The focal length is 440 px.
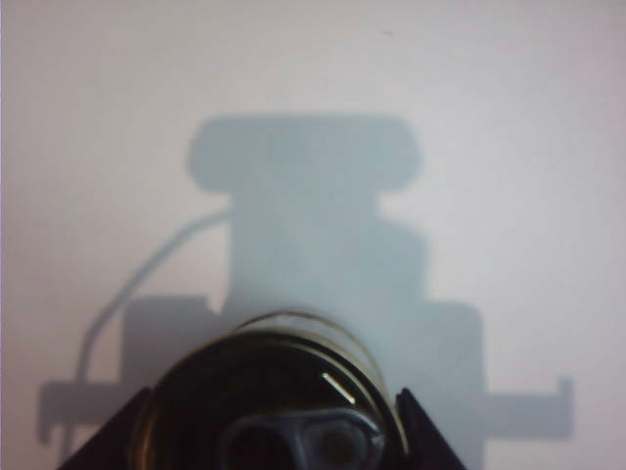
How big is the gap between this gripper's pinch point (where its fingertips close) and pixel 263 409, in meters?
0.010

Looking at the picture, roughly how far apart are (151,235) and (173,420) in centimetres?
9.1

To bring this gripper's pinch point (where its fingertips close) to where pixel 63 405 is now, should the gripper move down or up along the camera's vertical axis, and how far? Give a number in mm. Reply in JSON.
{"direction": "down", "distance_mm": 24}

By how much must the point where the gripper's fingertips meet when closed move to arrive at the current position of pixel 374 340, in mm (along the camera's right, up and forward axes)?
(28, 0, 59)

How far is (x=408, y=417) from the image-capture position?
89 millimetres

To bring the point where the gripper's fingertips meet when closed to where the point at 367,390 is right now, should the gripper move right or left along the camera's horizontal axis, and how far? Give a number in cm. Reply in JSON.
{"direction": "right", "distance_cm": 1.8}

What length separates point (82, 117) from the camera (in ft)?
0.559

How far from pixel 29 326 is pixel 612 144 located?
0.219 meters

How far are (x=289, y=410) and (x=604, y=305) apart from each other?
123 mm

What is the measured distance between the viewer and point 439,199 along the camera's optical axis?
159 mm

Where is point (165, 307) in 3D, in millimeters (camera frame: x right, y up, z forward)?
(-55, -27, 161)

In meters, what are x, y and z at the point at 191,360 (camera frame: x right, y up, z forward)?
(-0.025, -0.025, 0.088)

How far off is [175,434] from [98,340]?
91 mm

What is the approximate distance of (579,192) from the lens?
156 mm

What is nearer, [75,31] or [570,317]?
[570,317]

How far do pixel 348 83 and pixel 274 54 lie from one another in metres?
0.030

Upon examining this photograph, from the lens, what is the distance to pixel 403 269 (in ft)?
0.516

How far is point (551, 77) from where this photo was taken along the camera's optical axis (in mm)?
161

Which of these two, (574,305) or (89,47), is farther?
(89,47)

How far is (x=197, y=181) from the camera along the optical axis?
16.5 cm

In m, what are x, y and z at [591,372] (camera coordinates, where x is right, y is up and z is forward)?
(0.091, -0.047, 0.150)

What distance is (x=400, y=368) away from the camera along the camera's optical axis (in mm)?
154

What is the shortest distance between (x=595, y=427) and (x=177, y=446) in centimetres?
13.6

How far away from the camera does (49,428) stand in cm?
15.9

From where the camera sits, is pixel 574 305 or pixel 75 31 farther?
pixel 75 31
